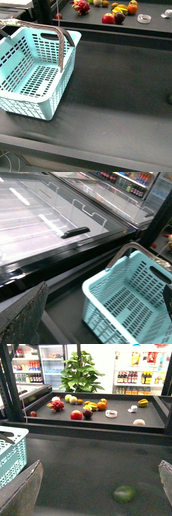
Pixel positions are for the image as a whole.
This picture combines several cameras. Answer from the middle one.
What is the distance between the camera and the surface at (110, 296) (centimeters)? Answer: 65.1 cm.
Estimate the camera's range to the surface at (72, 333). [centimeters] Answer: 47.9 cm.
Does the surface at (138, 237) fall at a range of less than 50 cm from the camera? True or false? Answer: False.
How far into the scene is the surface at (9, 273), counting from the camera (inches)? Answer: 16.2 in.
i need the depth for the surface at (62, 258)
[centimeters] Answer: 52.7 cm.
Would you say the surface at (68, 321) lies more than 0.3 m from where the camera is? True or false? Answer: True.
